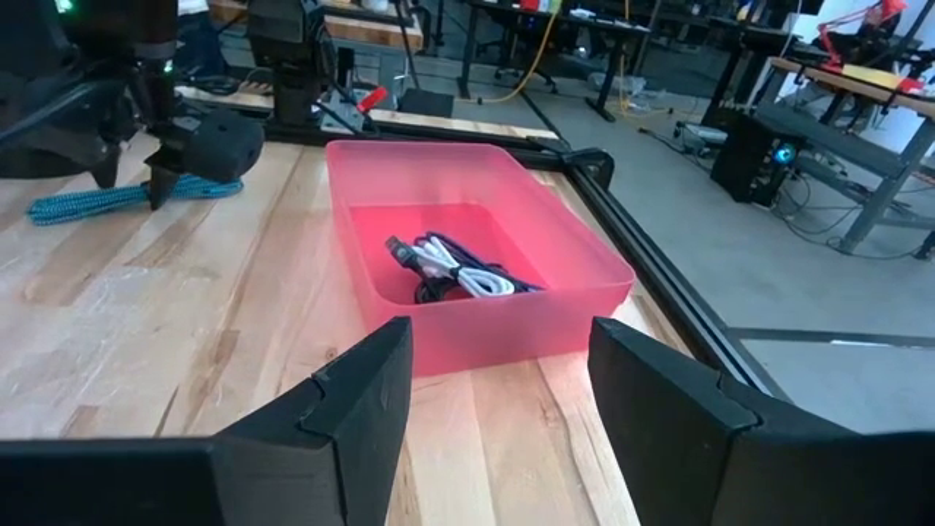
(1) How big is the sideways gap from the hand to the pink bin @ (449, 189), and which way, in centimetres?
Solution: Left 3.0 cm.
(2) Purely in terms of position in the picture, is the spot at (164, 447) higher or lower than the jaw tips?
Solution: Lower.
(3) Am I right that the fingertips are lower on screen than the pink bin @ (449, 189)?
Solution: Yes.
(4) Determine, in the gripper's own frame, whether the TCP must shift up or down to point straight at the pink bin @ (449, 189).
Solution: Down.
